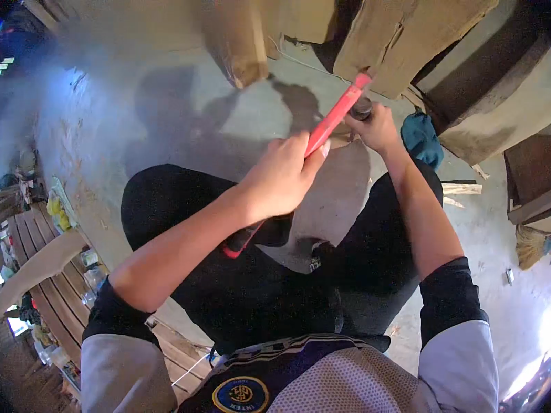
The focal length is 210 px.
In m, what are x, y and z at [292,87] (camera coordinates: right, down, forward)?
(0.056, -0.388, 0.618)

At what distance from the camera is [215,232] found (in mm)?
232

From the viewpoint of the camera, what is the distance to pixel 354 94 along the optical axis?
226 mm

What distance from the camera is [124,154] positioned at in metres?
0.817

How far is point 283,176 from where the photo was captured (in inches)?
8.77

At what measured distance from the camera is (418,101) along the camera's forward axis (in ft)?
1.682

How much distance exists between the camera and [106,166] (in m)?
0.873

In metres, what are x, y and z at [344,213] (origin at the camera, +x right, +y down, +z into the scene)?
(0.212, 0.021, 0.627)

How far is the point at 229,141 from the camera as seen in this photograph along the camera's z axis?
2.277 feet

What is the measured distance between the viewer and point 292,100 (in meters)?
0.631

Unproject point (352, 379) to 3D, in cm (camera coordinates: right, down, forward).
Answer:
(7.6, 16.7, 14.5)

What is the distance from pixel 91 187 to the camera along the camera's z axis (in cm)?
95.1
